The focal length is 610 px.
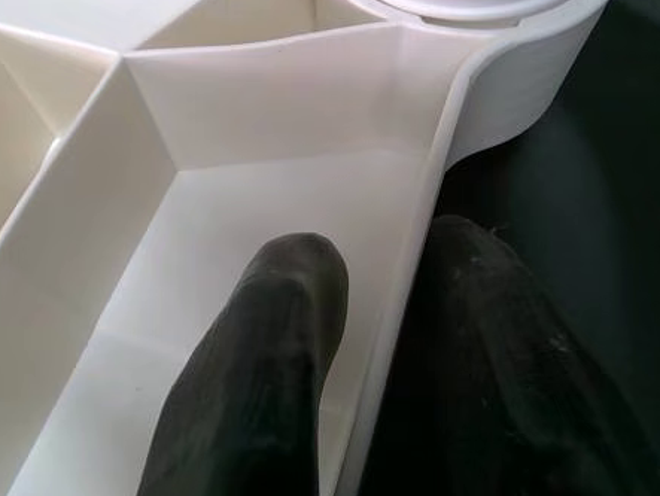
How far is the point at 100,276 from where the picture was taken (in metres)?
0.124

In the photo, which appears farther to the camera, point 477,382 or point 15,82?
point 15,82

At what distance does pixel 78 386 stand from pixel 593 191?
0.111 metres

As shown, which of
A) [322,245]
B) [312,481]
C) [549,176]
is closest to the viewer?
[312,481]

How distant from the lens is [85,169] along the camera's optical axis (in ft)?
0.377

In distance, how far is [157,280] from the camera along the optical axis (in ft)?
0.422

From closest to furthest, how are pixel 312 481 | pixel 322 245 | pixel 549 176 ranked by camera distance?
pixel 312 481
pixel 322 245
pixel 549 176

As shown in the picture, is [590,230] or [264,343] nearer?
[264,343]

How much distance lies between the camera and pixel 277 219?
132 millimetres

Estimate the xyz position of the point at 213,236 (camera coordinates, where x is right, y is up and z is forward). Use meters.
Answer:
(-0.025, 0.003, 0.132)

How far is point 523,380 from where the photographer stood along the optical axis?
0.061m

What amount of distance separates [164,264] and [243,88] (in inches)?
1.66

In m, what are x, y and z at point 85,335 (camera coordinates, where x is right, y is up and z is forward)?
(-0.049, -0.018, 0.122)

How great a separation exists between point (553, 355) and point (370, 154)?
76 millimetres

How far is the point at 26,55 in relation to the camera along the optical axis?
0.119 meters

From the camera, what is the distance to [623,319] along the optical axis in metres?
0.114

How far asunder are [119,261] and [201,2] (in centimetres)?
5.7

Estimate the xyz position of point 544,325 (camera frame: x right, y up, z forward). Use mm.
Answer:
(23, -8, 67)

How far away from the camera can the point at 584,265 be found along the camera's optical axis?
120mm

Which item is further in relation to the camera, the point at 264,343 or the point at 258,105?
the point at 258,105

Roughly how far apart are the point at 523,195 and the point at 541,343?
0.070m

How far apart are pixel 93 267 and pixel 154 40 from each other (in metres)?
0.047

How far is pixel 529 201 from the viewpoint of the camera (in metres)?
0.128
